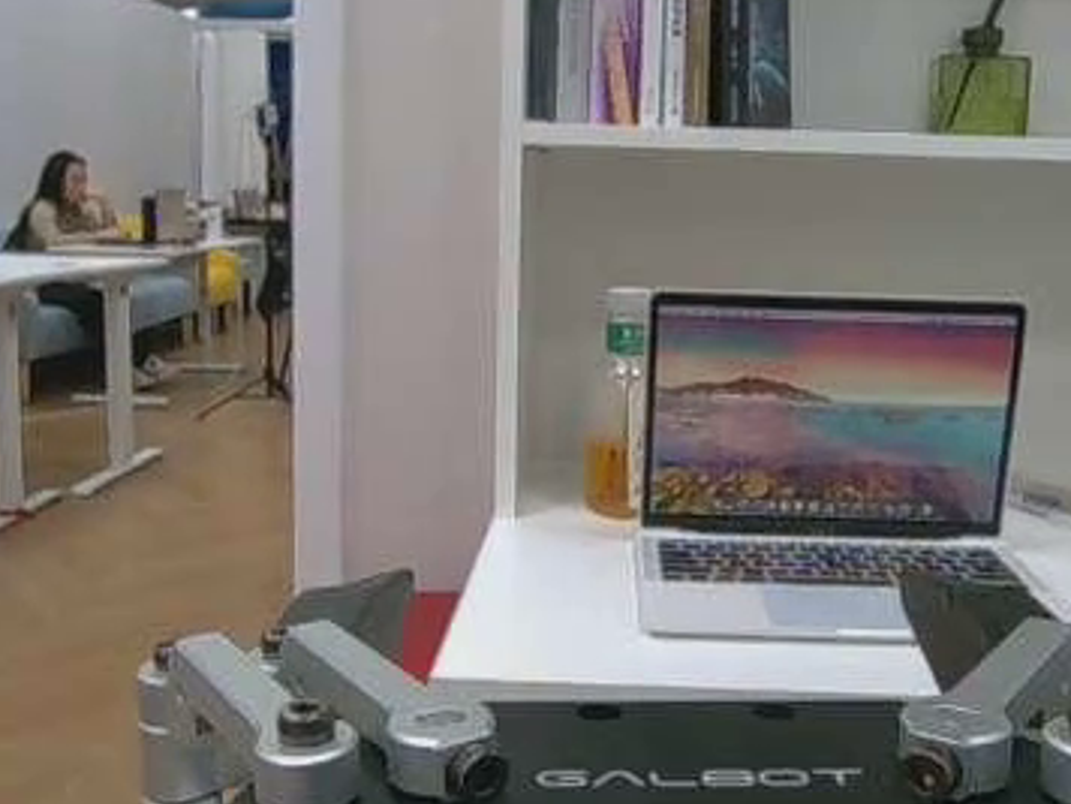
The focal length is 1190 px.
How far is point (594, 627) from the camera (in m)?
0.795
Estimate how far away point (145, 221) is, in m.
5.169
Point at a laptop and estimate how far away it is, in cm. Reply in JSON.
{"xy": [825, 438], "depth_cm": 95.4}
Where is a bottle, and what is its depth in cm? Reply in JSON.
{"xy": [612, 438], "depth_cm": 103.1}
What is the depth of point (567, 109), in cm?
107.1
